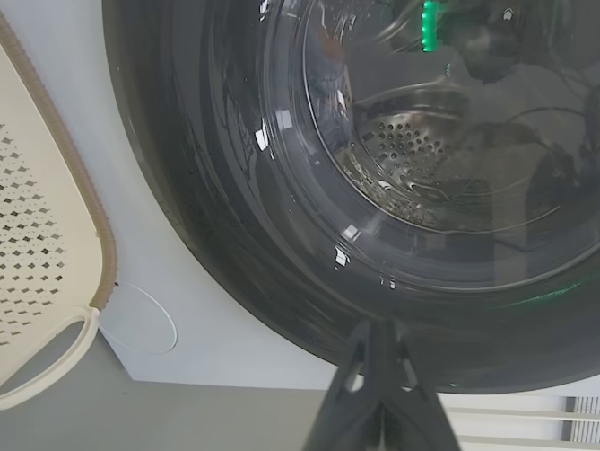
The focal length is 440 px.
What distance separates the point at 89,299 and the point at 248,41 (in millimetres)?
260

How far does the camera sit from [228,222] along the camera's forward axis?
1.164 ft

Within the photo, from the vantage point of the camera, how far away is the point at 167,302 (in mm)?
482

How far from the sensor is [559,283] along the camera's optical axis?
1.009 ft

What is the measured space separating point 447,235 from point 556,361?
0.444 feet

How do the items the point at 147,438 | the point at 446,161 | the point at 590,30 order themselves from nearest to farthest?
the point at 590,30 < the point at 446,161 < the point at 147,438

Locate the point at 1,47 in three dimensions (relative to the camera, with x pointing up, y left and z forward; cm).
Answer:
(12.7, 21.0, 36.0)

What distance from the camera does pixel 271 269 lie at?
365 millimetres

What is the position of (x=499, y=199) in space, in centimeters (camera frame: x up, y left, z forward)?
(2.1, -15.3, 32.0)

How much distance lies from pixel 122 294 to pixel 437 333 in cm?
33.0

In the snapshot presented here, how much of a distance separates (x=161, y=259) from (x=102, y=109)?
0.142m

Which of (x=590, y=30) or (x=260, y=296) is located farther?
(x=260, y=296)

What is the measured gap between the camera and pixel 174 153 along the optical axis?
0.343 metres

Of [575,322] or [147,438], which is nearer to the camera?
[575,322]

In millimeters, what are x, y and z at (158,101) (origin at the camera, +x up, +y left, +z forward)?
(84, 93, 327)

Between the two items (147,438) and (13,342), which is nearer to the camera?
(13,342)

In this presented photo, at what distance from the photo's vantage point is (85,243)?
42.6cm

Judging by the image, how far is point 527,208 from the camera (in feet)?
1.025

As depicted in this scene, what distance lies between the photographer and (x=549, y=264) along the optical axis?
0.311 m

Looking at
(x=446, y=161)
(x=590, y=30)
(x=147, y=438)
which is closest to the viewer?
(x=590, y=30)

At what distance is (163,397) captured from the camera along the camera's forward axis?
0.652m

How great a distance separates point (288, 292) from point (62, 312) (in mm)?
193

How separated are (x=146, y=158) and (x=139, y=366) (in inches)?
12.25
